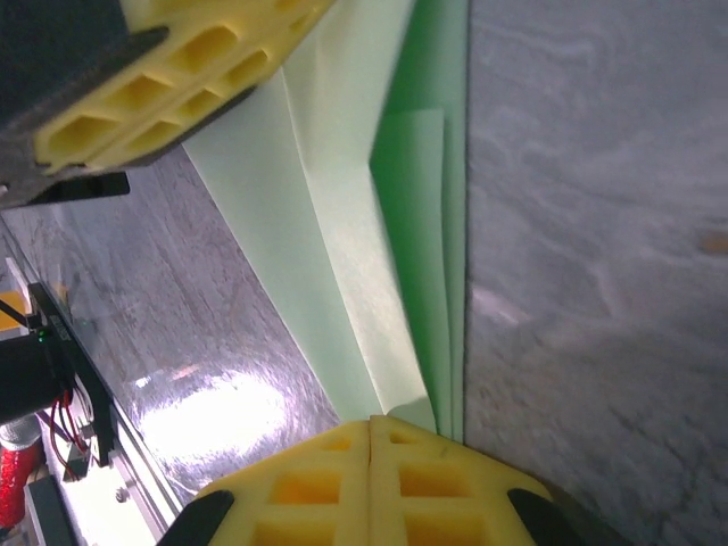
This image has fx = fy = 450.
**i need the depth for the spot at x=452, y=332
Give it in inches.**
roughly 3.0 inches

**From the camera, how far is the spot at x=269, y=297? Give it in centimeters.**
roughly 11.9 centimeters

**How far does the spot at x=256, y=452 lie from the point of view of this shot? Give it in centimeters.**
roughly 14.5 centimeters

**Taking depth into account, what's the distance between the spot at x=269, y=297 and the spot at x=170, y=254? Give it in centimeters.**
roughly 6.6 centimeters

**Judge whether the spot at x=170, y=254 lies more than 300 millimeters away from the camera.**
no

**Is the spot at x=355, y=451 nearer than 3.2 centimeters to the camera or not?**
no

